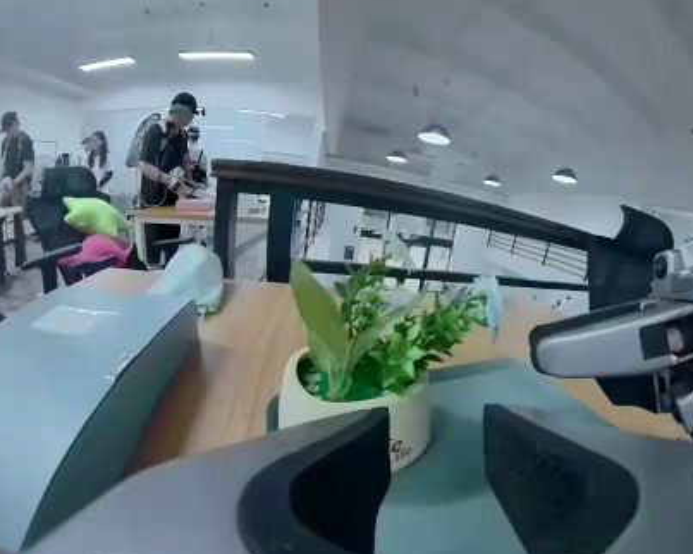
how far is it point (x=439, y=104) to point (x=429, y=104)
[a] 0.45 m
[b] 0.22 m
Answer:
[b]
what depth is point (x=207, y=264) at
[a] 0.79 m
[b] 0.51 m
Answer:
[b]
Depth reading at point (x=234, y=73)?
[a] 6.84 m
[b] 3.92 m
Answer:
[b]
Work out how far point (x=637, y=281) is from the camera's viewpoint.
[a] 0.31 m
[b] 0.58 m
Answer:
[b]
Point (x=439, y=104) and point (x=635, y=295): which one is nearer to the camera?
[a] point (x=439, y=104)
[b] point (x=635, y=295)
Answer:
[b]
